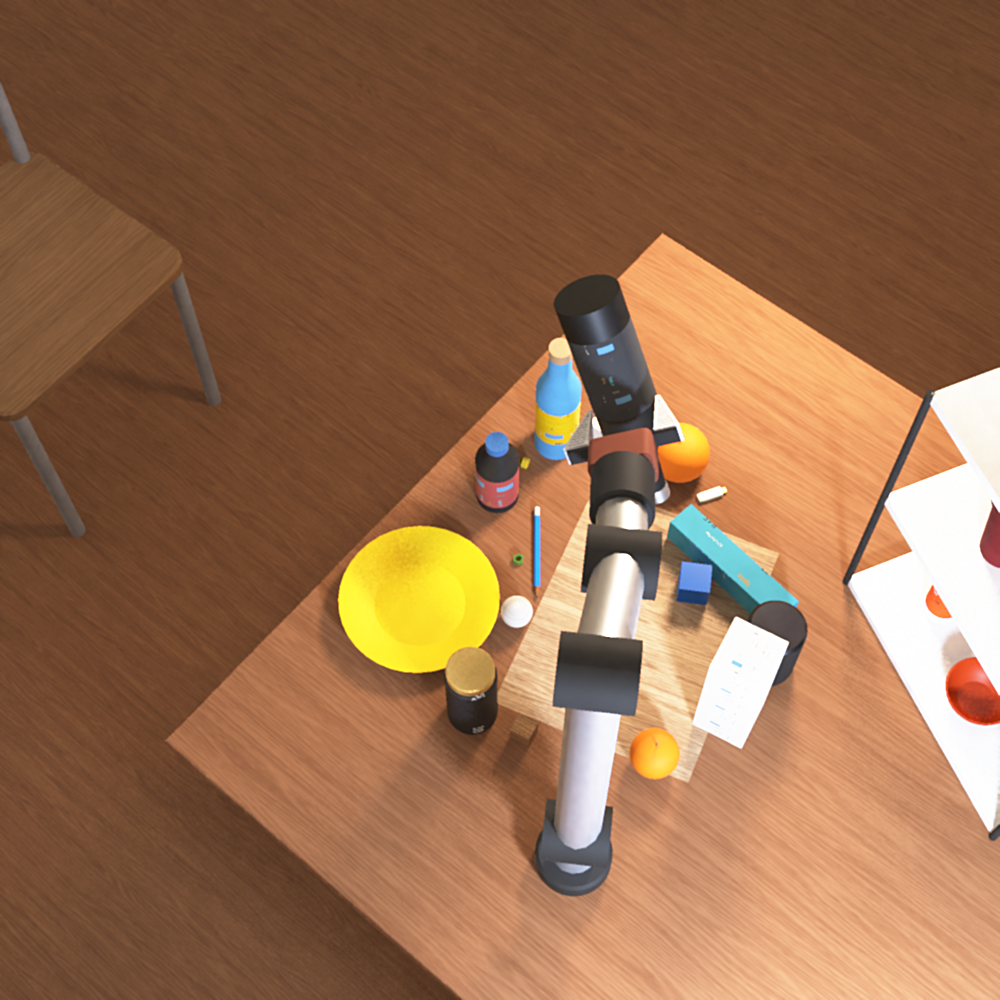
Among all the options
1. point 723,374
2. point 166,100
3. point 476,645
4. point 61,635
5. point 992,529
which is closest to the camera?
point 992,529

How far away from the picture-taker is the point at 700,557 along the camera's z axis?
2032 millimetres

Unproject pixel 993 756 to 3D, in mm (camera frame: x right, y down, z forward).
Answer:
(612, 318, 1914)

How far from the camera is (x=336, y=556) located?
116.44 inches

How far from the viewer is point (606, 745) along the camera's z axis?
1.51 meters

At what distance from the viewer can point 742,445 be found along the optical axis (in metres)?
2.14

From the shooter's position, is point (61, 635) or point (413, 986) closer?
point (413, 986)

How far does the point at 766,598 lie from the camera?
6.507 ft

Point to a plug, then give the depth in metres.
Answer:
(711,494), 2.098 metres

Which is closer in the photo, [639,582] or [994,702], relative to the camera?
[639,582]

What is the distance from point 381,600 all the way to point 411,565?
0.06 metres

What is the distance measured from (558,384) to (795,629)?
431mm

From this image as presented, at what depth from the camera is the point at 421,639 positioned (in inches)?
78.83

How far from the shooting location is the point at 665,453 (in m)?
2.06

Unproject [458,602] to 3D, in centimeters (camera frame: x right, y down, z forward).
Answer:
(-5.5, 13.5, 202.7)

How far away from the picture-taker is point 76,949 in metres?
2.61

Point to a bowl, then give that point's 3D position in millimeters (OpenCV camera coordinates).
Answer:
(972, 693), at (597, 244, 1949)

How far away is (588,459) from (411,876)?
56.4 cm

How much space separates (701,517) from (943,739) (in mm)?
414
